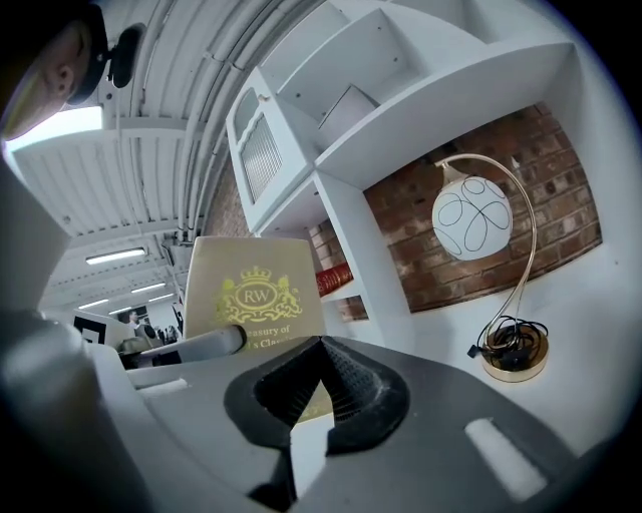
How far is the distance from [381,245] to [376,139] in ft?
0.85

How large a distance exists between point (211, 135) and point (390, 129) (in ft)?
5.25

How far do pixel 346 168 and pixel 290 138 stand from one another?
0.14 m

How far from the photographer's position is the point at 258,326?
0.14m

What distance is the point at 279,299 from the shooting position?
0.17 m

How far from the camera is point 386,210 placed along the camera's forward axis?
1.590 ft

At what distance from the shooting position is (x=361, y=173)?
1.164 ft

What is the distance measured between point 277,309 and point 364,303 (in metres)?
0.17

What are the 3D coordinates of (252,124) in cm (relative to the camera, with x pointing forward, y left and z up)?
(37.0, 22.4, 43.6)

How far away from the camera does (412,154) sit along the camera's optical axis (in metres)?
0.32

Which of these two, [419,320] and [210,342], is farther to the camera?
[419,320]

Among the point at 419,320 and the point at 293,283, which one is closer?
the point at 293,283

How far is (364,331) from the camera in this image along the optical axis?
1.703ft

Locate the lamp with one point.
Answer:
(470, 217)

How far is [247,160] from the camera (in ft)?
1.43

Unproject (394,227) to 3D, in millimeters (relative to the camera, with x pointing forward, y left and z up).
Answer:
(479, -247, 106)

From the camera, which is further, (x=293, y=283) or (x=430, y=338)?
(x=430, y=338)

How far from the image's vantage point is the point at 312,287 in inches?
7.62
